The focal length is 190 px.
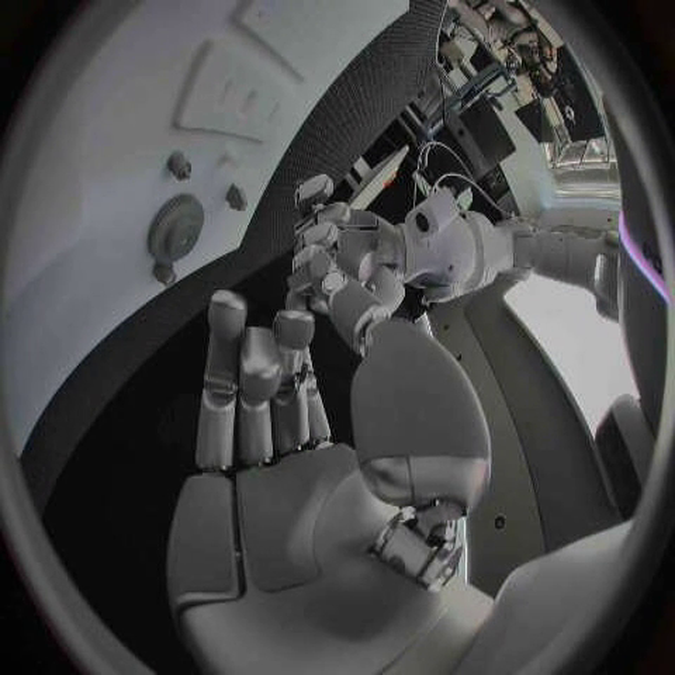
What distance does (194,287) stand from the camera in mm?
248

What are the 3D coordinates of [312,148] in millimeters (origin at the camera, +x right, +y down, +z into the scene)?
(-32, -252, 253)

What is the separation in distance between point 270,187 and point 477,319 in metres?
2.197

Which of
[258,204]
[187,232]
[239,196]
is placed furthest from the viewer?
[258,204]

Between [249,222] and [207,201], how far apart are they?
130mm

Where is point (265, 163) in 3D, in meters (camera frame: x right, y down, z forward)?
(-0.084, -0.174, 0.190)

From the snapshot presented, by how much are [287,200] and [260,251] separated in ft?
0.429

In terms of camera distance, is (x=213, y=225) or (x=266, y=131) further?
(x=213, y=225)

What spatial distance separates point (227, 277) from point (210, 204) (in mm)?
205

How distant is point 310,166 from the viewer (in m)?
0.301

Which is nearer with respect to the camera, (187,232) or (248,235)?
(187,232)

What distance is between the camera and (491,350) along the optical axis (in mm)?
1395

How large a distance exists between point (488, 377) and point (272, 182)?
203.8 centimetres

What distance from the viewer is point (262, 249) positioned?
1.385 feet

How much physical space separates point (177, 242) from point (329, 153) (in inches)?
13.05

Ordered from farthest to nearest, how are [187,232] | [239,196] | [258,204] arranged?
[258,204] → [239,196] → [187,232]

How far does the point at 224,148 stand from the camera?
12.0 centimetres

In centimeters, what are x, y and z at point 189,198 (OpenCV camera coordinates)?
(-12.8, -9.9, 12.2)

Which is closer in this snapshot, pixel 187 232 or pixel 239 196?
pixel 187 232

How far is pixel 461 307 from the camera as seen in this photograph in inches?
83.73

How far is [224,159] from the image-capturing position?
0.130 metres

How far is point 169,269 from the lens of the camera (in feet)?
0.468

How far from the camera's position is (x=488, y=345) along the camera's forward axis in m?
1.447
